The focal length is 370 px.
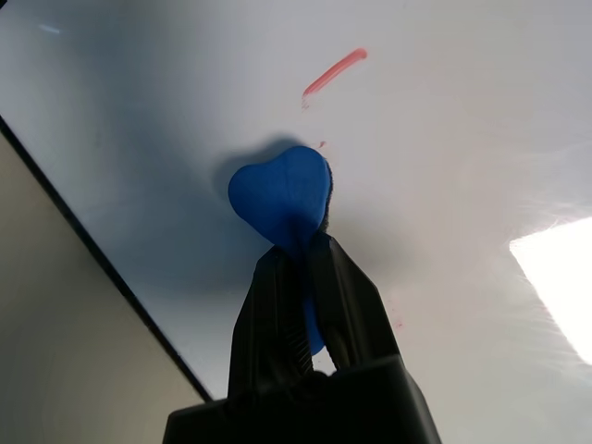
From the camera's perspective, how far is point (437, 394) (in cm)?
16.5

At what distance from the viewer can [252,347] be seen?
88 millimetres

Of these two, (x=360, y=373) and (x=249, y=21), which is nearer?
(x=360, y=373)

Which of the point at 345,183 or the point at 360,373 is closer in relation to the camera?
the point at 360,373

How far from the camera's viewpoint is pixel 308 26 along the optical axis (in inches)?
5.04

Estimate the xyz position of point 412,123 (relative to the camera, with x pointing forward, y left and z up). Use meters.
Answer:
(0.133, -0.044, 0.036)

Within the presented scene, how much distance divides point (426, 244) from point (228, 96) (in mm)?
98

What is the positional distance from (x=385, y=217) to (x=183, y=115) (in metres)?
0.091

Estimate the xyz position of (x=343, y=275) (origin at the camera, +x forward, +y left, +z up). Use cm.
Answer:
(9.9, -1.4, -1.5)

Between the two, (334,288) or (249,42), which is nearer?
(334,288)

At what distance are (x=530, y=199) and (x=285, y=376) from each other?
4.41 inches

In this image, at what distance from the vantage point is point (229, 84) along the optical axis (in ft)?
0.456

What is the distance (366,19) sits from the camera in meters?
0.125

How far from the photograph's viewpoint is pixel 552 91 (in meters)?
0.123

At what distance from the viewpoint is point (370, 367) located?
67 mm

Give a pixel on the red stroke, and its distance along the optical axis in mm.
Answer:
(332, 72), 132 mm

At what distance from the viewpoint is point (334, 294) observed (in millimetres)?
93

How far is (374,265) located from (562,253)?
0.071 metres
